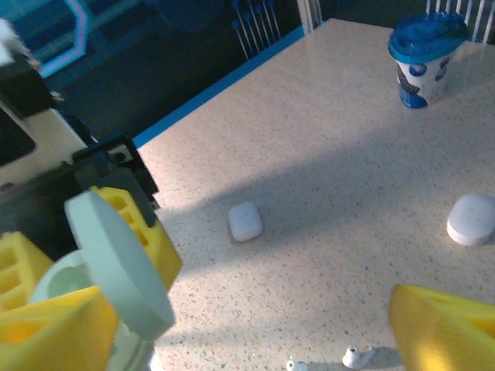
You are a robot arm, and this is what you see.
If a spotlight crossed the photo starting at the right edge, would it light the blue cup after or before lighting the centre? Before
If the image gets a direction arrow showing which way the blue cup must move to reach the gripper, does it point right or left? Left
